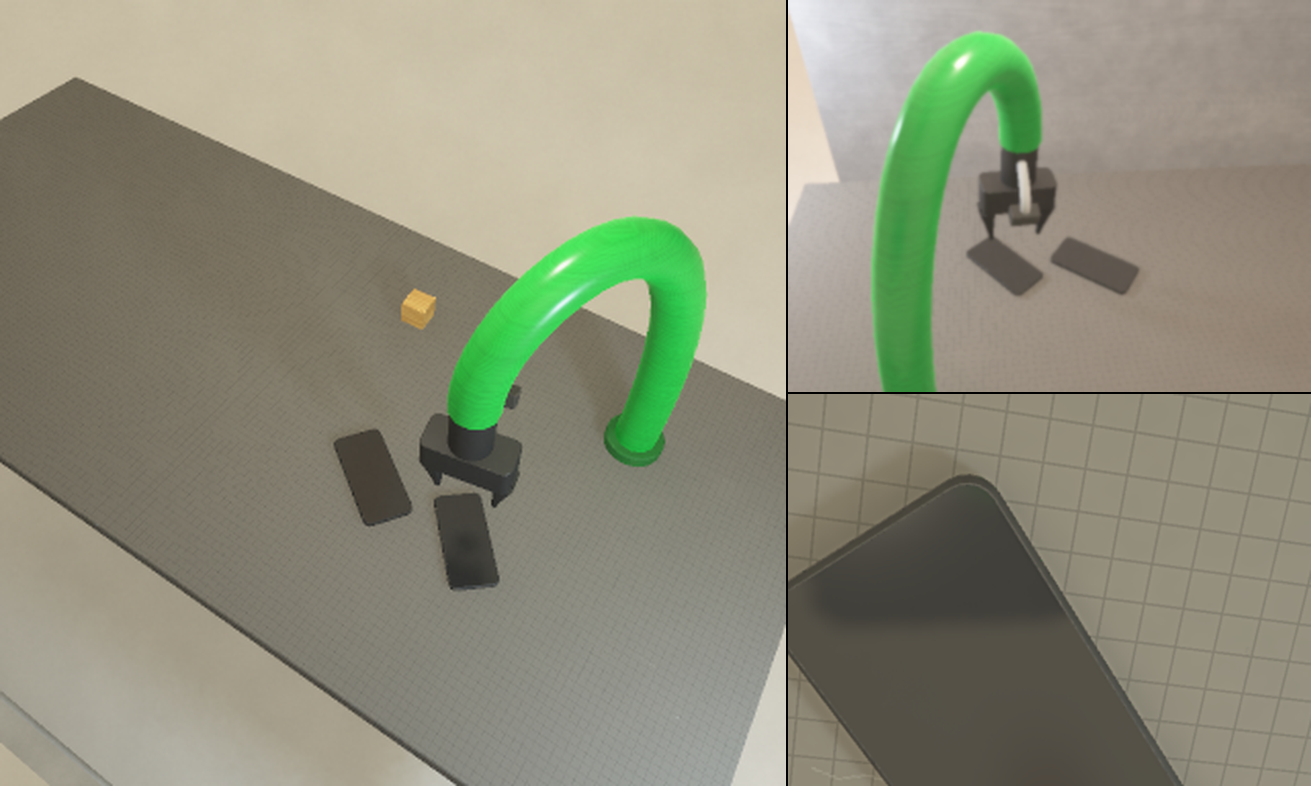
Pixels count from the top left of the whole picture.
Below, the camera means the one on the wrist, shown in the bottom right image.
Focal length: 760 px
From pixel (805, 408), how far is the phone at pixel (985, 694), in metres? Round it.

0.09

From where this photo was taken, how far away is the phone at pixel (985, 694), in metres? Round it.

0.21

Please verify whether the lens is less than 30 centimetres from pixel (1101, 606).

Yes.

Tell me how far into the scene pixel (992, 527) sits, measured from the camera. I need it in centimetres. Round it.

19

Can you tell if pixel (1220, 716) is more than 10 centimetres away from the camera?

Yes.

